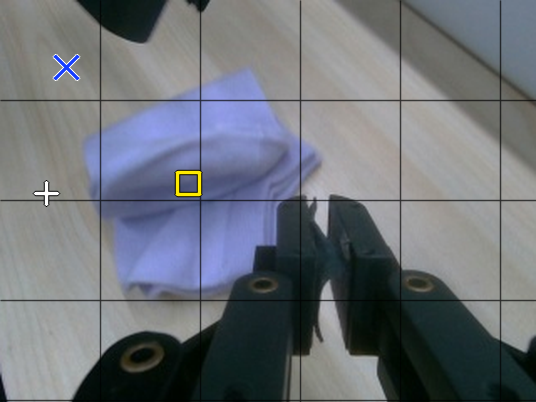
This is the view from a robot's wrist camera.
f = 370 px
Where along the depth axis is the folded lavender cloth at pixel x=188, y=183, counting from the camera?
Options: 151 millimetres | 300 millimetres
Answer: 151 millimetres
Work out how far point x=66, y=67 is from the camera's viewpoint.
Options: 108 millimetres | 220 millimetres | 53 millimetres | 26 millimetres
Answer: 220 millimetres
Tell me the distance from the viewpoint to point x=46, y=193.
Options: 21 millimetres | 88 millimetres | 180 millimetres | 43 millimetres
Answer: 180 millimetres
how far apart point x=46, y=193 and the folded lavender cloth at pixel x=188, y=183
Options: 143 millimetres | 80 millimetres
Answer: 80 millimetres
